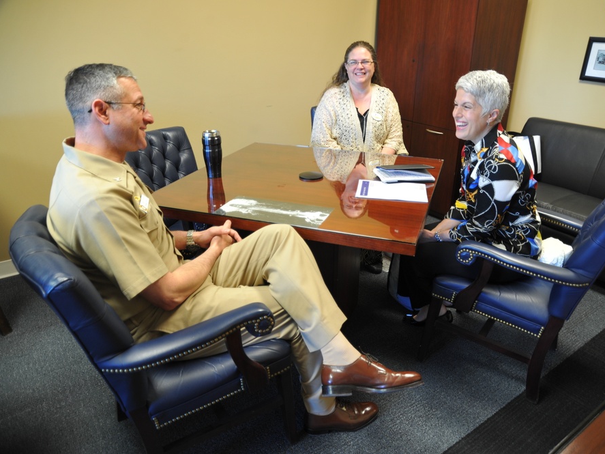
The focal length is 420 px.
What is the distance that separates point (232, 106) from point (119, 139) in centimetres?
202

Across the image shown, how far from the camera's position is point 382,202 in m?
1.64

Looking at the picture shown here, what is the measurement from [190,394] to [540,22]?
3474mm

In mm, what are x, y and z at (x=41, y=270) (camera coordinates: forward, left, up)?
(971, 590, -97)

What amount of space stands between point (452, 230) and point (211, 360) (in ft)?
3.52

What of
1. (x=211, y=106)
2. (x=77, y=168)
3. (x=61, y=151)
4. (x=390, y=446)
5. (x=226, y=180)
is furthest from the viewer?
(x=211, y=106)

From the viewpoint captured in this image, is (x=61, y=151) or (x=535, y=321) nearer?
(x=535, y=321)

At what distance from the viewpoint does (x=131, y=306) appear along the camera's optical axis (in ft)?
4.08

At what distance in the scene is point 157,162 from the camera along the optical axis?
2.24 metres

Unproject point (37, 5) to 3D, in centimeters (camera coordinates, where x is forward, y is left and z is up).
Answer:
(235, 145, 122)

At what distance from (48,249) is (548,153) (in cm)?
315

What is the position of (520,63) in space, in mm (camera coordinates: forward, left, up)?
(3271, -1740, 1304)

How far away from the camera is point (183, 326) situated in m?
1.31

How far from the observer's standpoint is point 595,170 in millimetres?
2741

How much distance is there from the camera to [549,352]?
1.94 m

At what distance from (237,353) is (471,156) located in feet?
3.90

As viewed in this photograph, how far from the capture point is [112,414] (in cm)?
168

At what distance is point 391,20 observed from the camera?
3391 millimetres

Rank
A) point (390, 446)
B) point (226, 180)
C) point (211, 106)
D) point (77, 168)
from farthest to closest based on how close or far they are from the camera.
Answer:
point (211, 106) → point (226, 180) → point (390, 446) → point (77, 168)

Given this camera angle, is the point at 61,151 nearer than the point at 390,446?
No

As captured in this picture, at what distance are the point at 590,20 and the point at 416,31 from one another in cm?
118

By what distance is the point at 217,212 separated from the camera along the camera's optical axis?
160 cm

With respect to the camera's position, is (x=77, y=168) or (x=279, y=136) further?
(x=279, y=136)
